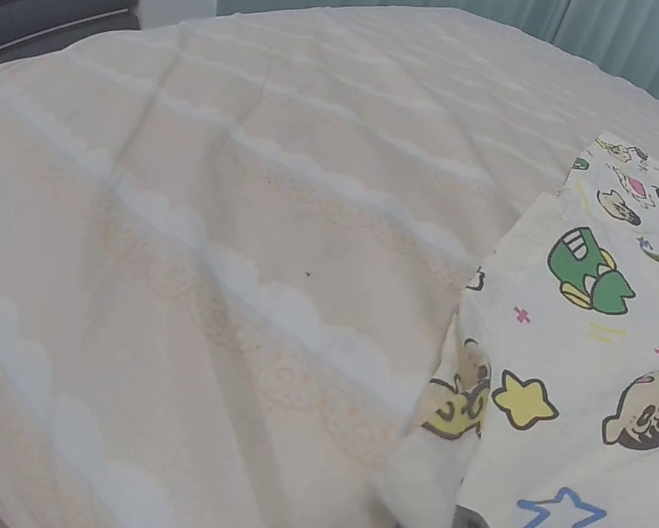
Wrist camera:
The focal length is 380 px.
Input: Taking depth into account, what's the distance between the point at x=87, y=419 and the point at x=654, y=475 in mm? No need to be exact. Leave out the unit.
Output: 180
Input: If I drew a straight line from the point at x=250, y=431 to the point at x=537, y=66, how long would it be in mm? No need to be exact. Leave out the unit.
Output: 785
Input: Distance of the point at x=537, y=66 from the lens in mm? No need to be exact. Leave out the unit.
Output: 624
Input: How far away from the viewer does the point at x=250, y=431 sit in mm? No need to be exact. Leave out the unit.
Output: 103
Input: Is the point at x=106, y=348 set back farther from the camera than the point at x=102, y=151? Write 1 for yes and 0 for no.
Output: 0
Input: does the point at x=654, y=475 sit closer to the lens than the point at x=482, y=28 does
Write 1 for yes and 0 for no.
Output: 1
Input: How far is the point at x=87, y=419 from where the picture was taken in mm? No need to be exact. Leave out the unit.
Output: 103
